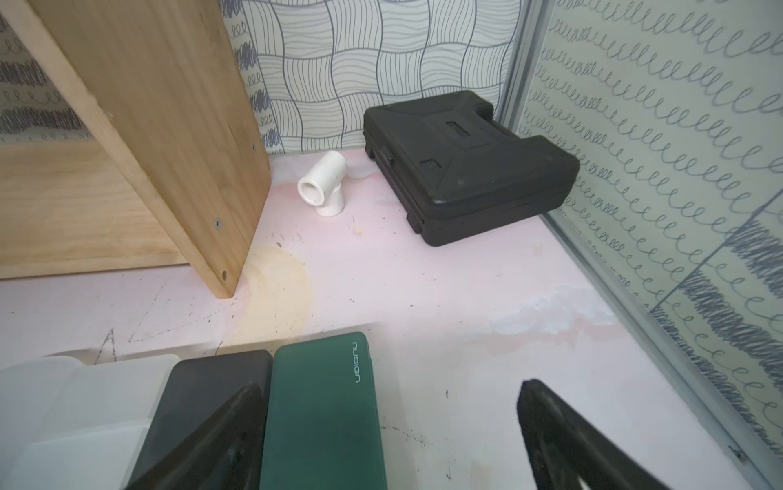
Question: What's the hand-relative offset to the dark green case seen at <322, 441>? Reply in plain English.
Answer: From the current fingertip position, the dark green case seen at <322, 441> is reached by moving 40 mm to the left, 88 mm down and 35 mm forward.

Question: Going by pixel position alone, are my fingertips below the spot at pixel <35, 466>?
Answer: No.

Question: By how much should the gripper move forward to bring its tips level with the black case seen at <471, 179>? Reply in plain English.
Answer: Measured along the approach axis, the fingertips are short of the black case seen at <471, 179> by 211 mm.

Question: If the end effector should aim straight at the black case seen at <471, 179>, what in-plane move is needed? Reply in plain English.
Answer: In the plane at right angles to the fingers, the tool must move to align with the black case seen at <471, 179> by 82 mm to the right and 15 mm up.

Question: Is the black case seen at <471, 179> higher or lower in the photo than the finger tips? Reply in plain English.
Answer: In the photo, the black case seen at <471, 179> appears higher than the finger tips.

